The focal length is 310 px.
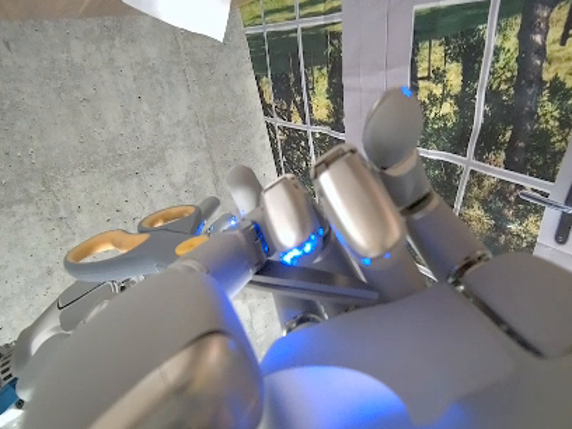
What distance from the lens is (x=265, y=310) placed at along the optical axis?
1121 millimetres

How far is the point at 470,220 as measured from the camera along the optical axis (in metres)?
0.463

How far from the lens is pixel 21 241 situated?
707 millimetres

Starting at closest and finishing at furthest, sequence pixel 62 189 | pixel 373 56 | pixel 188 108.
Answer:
pixel 373 56 < pixel 62 189 < pixel 188 108

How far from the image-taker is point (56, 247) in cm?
74.4

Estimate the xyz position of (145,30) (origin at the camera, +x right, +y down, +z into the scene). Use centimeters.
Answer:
(-31.1, -37.9, 74.7)

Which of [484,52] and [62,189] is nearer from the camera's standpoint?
[484,52]

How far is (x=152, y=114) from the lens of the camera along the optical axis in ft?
2.595

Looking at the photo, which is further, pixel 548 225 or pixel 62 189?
pixel 62 189

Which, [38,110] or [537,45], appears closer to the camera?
[537,45]

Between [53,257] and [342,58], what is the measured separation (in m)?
0.736

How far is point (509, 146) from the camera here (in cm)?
39.3

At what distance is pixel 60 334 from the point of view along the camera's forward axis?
0.286 m

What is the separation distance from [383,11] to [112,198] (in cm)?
68.6

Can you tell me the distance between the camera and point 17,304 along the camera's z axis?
2.387ft

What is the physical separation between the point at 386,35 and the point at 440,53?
0.104 meters

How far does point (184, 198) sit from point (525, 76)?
0.777m

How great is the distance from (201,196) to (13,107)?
15.90 inches

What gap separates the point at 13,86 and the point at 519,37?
845 millimetres

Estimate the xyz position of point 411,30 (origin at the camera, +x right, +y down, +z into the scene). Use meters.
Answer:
(0.193, -0.257, 0.467)

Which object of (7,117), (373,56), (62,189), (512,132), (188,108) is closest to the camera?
(512,132)

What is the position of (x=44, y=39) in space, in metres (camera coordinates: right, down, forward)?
(-0.461, -0.308, 0.659)

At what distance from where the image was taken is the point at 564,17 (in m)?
0.318
